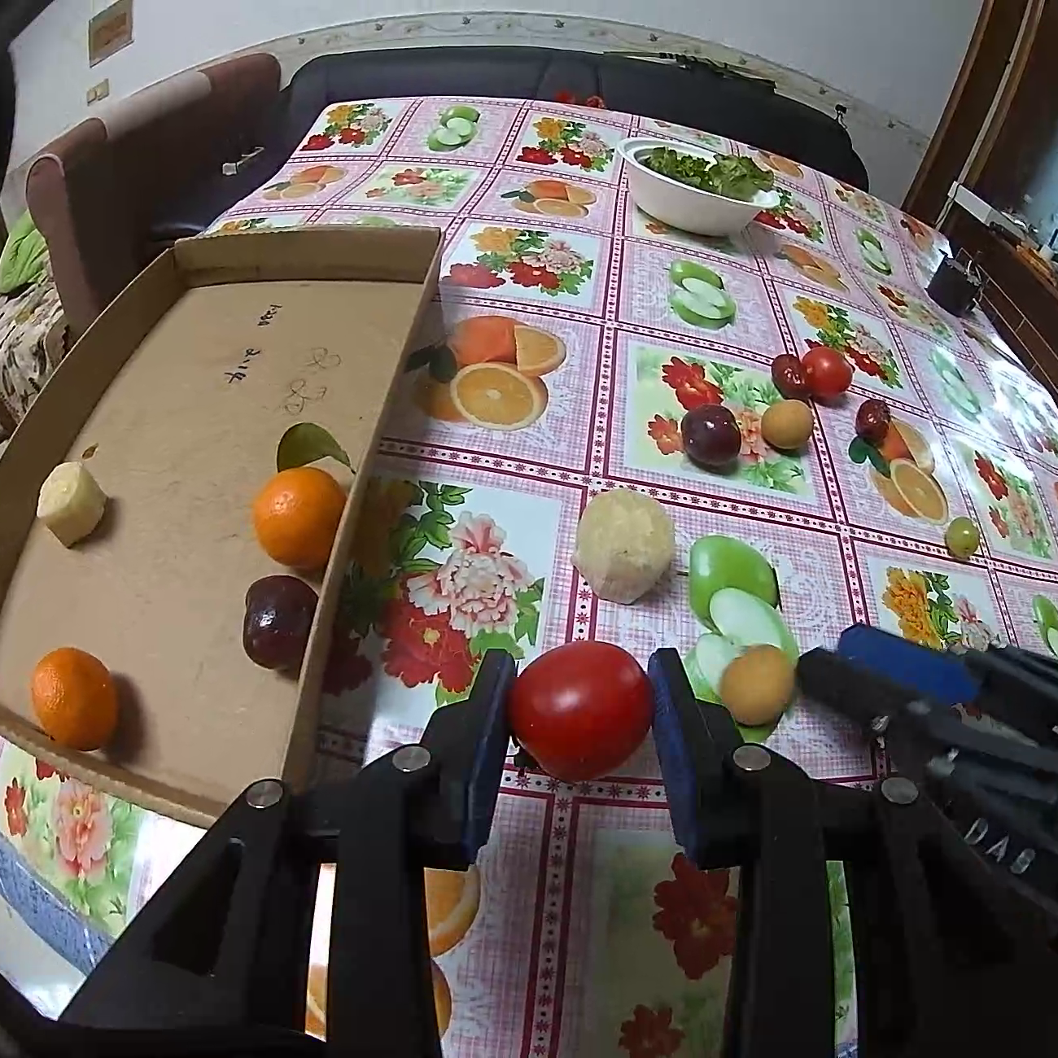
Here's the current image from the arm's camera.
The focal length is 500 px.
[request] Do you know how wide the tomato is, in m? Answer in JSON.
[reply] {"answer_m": 0.032}
